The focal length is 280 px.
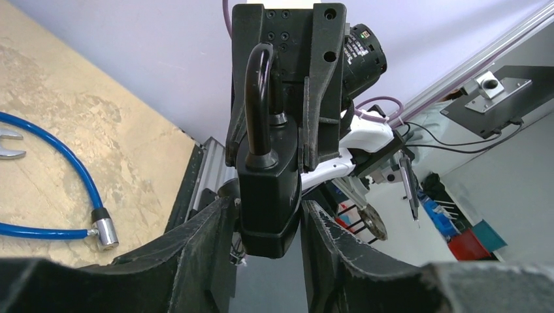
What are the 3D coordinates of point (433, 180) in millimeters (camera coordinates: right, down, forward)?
(1608, 234, 2951)

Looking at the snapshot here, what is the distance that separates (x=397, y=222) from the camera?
9.372 feet

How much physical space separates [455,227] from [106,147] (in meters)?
2.893

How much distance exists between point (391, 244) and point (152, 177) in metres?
2.707

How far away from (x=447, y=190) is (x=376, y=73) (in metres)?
3.085

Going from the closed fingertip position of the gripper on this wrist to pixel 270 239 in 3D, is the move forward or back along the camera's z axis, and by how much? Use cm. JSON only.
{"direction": "back", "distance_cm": 2.9}

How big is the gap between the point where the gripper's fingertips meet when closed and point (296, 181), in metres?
0.030

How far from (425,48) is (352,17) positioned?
20.0 centimetres

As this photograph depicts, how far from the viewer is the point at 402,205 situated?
9.629ft

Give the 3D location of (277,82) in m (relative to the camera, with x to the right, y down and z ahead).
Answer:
(-0.002, -0.032, 0.116)

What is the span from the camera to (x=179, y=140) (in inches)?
26.68

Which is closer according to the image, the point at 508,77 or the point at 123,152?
the point at 123,152

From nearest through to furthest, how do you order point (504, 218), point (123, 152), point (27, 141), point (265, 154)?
1. point (265, 154)
2. point (27, 141)
3. point (123, 152)
4. point (504, 218)

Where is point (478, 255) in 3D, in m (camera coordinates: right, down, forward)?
(1.600, 0.783, 2.253)

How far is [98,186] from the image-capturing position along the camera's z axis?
44.2 centimetres

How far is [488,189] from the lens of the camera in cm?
260.4

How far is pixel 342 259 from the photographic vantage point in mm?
72

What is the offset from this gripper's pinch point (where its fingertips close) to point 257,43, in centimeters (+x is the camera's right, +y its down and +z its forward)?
(-0.7, -9.7, 2.8)

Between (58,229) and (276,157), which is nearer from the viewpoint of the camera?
(276,157)

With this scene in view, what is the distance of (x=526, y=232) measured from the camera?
2197 mm

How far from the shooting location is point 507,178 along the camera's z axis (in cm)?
255.4

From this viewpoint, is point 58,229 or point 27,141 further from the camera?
point 27,141

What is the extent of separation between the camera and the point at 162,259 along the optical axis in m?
0.069

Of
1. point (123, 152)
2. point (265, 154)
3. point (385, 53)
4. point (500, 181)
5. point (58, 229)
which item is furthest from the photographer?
point (500, 181)

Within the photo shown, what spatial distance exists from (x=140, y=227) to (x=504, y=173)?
3.165 m

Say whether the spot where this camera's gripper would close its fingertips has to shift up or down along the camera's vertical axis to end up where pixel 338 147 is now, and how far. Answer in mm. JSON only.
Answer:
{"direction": "up", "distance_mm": 32}

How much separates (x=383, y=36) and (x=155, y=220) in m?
0.619
